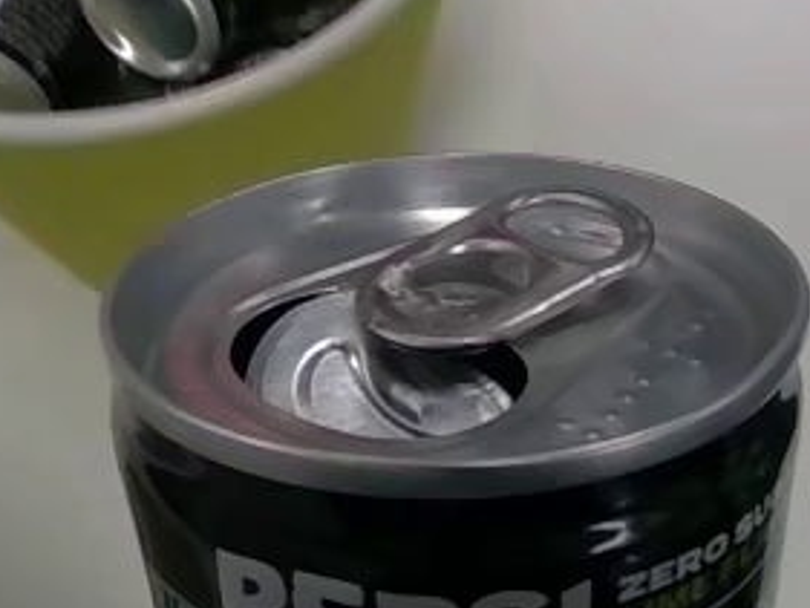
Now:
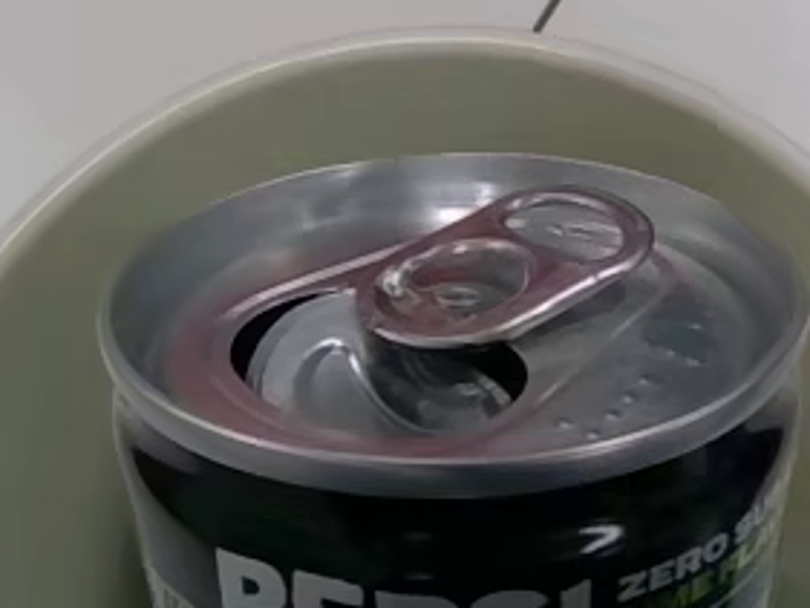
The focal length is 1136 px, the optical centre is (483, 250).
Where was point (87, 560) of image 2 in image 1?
out of view
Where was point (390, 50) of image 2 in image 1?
out of view
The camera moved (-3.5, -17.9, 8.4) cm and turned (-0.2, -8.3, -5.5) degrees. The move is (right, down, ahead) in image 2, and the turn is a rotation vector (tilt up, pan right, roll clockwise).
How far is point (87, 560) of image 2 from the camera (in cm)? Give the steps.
Match in image 1: out of view, so can't triangulate
Estimated depth ≈ 26.9 cm
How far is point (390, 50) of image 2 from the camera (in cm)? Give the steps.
Match in image 1: out of view, so can't triangulate
Estimated depth ≈ 23.1 cm
